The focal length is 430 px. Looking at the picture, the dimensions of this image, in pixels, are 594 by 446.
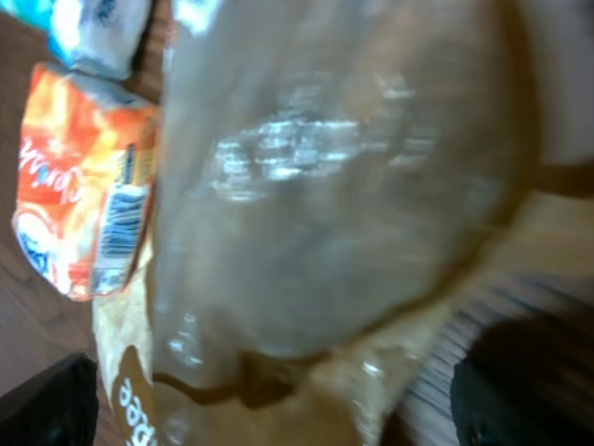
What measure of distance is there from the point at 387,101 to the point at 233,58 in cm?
3.6

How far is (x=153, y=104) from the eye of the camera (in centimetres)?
14.1

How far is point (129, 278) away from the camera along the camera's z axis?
0.145 meters

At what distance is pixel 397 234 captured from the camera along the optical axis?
0.288 ft

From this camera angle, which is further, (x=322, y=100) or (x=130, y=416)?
(x=130, y=416)

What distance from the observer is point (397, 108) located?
8.4 centimetres

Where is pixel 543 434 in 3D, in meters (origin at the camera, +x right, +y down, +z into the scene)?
(0.038, 0.032, 0.066)

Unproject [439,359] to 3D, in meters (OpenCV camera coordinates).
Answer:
(0.034, 0.033, 0.103)

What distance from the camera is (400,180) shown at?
0.281ft

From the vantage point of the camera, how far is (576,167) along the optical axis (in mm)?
83

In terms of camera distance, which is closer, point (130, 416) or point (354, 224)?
point (354, 224)

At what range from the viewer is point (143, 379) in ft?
0.399

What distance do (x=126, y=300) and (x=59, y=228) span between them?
35 millimetres

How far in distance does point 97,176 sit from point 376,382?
4.11 inches

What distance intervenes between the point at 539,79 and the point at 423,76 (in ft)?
0.074

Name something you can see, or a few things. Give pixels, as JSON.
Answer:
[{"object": "clear bag", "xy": [342, 171]}]

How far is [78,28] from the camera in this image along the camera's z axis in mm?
131

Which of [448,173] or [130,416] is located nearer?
[448,173]
